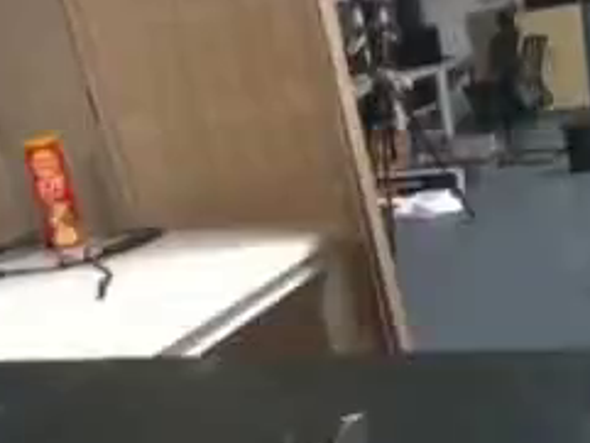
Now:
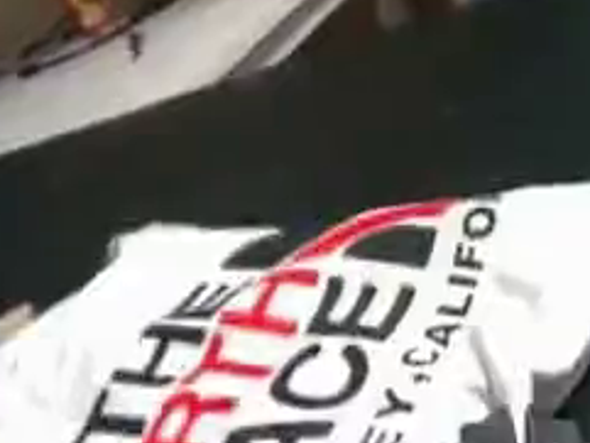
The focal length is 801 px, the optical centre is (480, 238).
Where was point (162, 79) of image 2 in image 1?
[113, 329]
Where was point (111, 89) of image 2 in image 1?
[61, 323]
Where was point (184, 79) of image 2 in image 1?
[132, 338]
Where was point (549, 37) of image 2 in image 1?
[444, 408]
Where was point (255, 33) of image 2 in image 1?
[211, 308]
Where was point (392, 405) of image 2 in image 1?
out of view
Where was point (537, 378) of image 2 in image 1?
out of view
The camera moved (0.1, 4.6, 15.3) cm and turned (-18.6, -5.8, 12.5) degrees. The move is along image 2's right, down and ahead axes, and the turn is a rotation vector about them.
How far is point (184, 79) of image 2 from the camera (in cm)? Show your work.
Match in image 1: (132, 338)
Lens distortion: small
With the camera's turn undone = (132, 338) rotated by (18.6, 5.8, -12.5) degrees = (226, 141)
Parallax in y = 141 - 79 = 62 px
Pixels from centre = 141 - 238 = -97 px
Depth = (focal length * move down - pixels from centre * move ahead) / parallax = (801 * 4.6 - (-97) * 15.3) / 62 = (3684.6 - (-1484.1)) / 62 = 5168.7 / 62 = 83.4 cm
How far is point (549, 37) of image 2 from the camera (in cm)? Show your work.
Match in image 1: (444, 408)
Lens distortion: small
With the camera's turn undone = (444, 408) rotated by (18.6, 5.8, -12.5) degrees = (534, 142)
Parallax in y = 142 - 37 = 105 px
Pixels from centre = 142 - 238 = -96 px
Depth = (focal length * move down - pixels from centre * move ahead) / parallax = (801 * 4.6 - (-96) * 15.3) / 105 = (3684.6 - (-1468.8)) / 105 = 5153.4 / 105 = 49.1 cm
